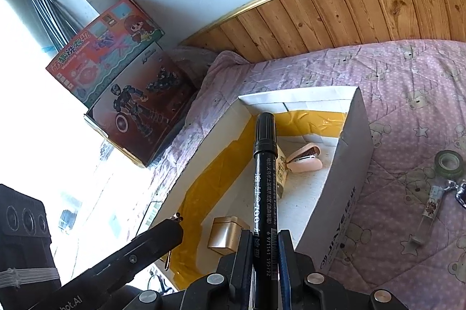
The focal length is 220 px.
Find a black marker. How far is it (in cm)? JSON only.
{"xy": [264, 280], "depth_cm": 10.6}
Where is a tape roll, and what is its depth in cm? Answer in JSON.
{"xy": [450, 163], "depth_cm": 22.8}
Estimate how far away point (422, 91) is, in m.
0.313
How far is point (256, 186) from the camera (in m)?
0.131
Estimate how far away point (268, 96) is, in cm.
33.3
